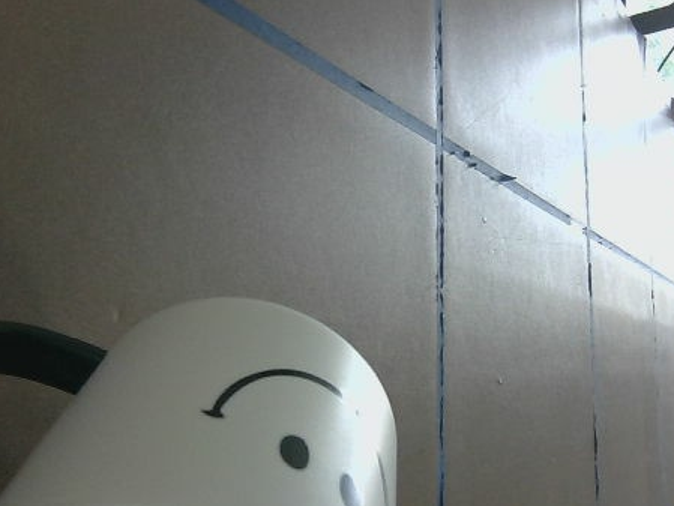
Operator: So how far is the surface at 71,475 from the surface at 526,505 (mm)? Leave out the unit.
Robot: 519
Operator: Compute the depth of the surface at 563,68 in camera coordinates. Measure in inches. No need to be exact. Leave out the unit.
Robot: 29
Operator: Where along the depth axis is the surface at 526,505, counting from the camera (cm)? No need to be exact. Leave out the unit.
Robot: 56
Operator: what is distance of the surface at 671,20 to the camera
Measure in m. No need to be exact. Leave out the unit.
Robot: 1.17
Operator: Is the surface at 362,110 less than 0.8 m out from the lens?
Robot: Yep
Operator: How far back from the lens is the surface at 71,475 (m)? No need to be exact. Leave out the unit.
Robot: 0.10
